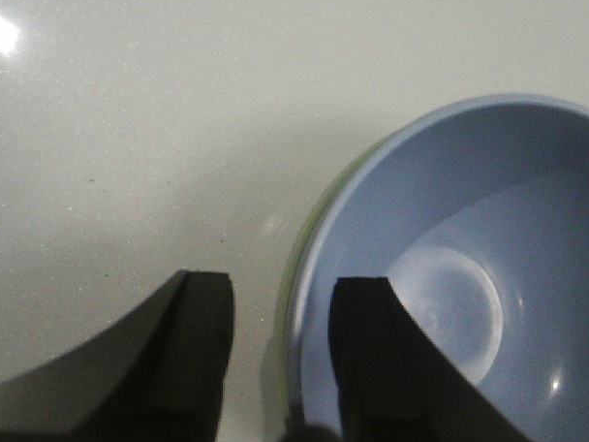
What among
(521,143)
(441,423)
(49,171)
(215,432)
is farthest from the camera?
(49,171)

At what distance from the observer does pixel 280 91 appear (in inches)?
7.44

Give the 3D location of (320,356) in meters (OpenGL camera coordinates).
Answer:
(0.007, -0.038, -0.138)

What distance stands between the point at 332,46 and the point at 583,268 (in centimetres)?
12.5

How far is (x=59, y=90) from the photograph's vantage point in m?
0.175

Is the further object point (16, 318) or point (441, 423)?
point (16, 318)

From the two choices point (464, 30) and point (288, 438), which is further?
point (464, 30)

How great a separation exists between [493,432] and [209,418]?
44 mm

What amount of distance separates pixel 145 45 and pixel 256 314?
11.2 centimetres

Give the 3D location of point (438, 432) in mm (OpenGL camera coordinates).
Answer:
(20, -30, -70)

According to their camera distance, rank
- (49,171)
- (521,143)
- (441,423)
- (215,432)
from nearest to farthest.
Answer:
(441,423) → (215,432) → (521,143) → (49,171)

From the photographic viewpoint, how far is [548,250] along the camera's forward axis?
17.2cm

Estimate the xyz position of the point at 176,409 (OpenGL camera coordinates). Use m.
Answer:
(-0.018, -0.028, -0.073)

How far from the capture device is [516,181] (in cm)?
16.4

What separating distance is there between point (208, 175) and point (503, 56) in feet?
0.452

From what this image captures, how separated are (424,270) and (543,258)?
0.138ft

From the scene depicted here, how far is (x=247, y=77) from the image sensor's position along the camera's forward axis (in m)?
0.187

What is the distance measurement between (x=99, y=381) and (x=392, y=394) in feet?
0.148

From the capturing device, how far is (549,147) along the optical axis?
5.91 inches

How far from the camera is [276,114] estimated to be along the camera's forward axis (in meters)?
0.188

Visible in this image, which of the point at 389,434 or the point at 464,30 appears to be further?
the point at 464,30

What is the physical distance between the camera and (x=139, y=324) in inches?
3.45

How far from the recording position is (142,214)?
178 millimetres
